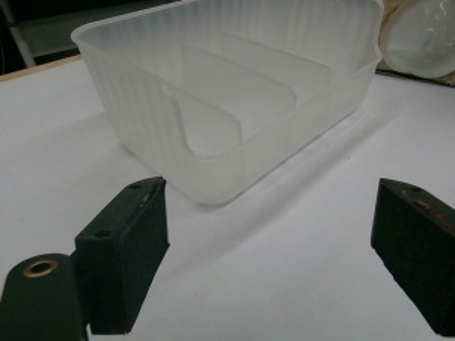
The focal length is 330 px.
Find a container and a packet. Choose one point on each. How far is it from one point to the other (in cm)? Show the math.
Container: pixel (237, 98), depth ~ 26.8 cm
Packet: pixel (440, 33), depth ~ 34.1 cm
Difference across the image ~ 23.1 cm
Depth difference = 34.1 - 26.8 = 7.3 cm
Distance = sqrt(difference across the image**2 + depth difference**2) = sqrt(23.1**2 + 7.3**2) = 24.2 cm
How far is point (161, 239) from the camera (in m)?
0.095
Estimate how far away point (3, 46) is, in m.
1.487
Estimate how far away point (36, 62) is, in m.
1.485
